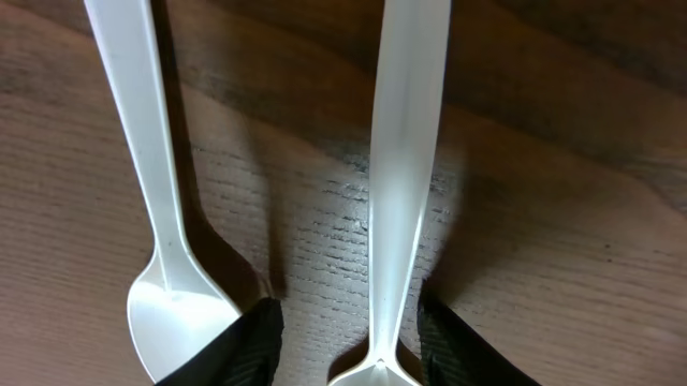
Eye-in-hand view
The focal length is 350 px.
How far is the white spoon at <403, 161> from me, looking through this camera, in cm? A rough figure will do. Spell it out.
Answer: seven centimetres
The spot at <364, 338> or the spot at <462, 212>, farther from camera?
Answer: the spot at <364, 338>
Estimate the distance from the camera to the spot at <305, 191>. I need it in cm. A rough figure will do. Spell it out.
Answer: eight centimetres
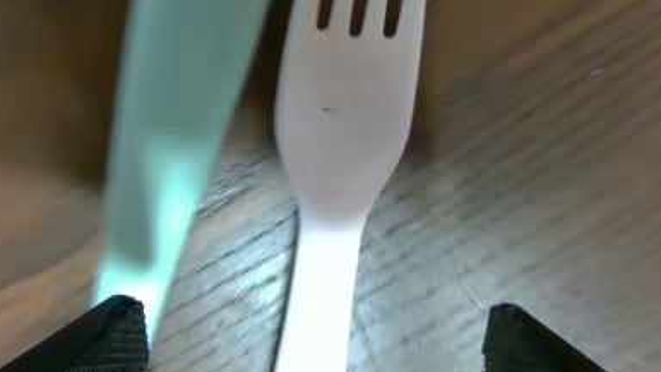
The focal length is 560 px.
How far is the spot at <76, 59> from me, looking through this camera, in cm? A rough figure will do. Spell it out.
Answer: ten centimetres
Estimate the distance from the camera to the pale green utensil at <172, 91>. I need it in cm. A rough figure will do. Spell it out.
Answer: eleven centimetres
